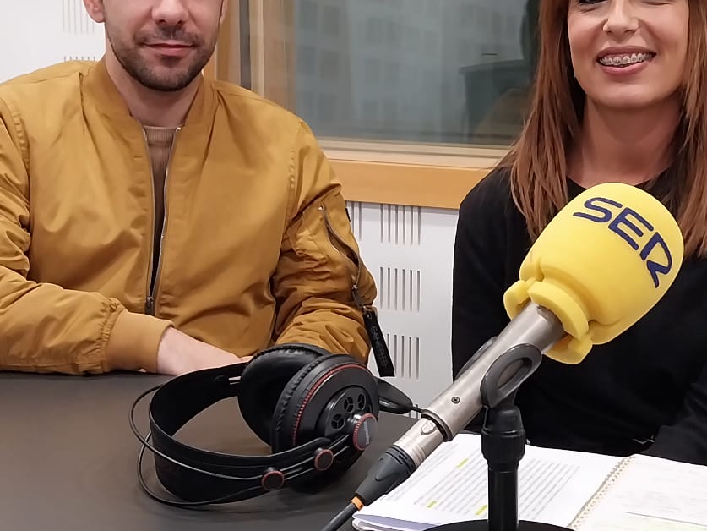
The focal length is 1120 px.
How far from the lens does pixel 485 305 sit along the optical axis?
1578 mm

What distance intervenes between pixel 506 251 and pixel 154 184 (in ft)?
2.19

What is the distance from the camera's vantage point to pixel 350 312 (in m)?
1.93

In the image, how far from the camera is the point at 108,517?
104 centimetres

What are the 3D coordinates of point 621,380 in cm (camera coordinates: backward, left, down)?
(-148, -36, 15)

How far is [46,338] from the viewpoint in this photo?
1556 millimetres

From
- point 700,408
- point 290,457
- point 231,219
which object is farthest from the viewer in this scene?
point 231,219

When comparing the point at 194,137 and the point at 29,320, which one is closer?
the point at 29,320

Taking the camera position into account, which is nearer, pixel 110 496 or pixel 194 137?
pixel 110 496

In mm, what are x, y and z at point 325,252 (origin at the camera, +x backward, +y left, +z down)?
(-1947, 46, -23)

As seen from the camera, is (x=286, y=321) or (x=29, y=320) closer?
(x=29, y=320)

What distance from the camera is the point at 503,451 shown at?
0.76 meters

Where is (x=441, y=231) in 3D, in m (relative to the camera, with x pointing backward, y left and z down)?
(-2.38, -0.19, -0.07)

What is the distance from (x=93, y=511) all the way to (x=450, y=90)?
5.66ft

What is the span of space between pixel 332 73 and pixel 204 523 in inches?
73.8

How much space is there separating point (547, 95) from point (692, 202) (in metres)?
0.28

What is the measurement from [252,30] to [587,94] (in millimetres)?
1429

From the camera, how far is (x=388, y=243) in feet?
8.05

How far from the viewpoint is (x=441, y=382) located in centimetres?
247

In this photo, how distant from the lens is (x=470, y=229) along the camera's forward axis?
5.21 feet

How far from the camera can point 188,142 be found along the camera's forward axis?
6.37ft

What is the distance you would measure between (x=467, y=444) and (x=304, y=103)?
1754 millimetres

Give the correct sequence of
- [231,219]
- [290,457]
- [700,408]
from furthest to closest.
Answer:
[231,219] > [700,408] > [290,457]
